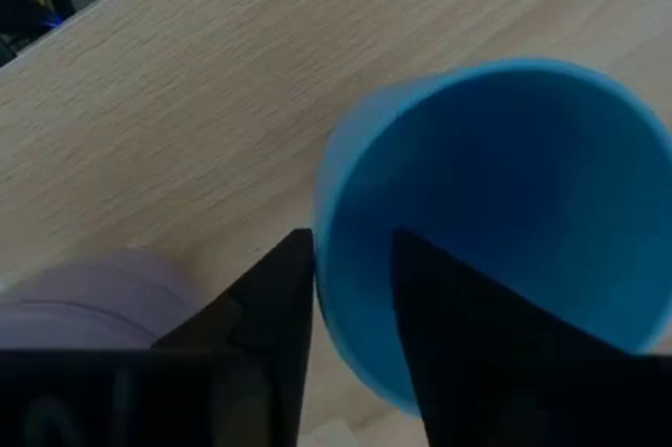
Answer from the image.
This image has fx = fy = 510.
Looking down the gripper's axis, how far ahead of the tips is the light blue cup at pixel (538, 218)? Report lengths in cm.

3.0 cm in the pointing direction.

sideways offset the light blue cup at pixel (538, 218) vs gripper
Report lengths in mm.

It's 51 mm right.

